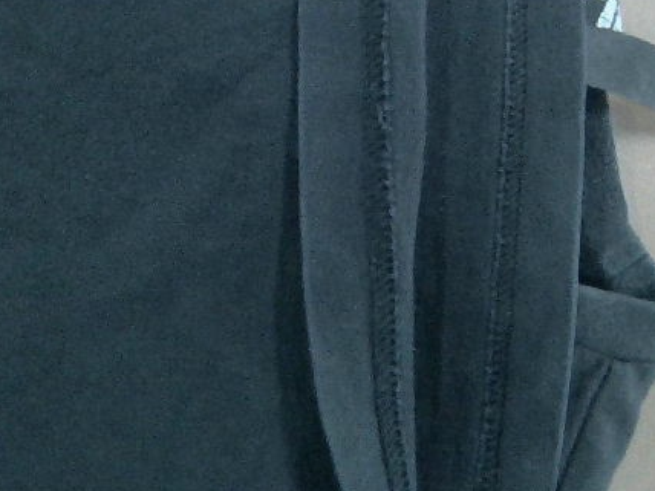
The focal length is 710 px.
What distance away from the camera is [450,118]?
17.7cm

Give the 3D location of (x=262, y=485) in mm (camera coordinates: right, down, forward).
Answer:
(-15, 57, 173)

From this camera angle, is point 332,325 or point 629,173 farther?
point 629,173

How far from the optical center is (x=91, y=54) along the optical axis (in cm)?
17.3

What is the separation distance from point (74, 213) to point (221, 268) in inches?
1.44

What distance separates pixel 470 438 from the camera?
175 mm

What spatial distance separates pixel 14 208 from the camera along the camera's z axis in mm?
171

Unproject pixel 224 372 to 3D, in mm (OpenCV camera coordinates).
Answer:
(-24, 30, 174)

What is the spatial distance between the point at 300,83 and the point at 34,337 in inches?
3.39

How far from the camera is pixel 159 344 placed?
0.173 meters

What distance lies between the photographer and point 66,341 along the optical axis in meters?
0.171

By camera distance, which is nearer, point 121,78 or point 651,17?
point 121,78

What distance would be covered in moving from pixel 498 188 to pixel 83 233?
0.101 m

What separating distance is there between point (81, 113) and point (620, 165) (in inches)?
5.60

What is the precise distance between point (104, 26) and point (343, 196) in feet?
0.233

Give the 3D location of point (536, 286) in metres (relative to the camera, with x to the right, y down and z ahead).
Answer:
(0.052, 0.010, 0.173)

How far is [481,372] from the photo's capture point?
0.175m

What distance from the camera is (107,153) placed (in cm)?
17.3

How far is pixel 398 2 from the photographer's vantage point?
0.176 metres
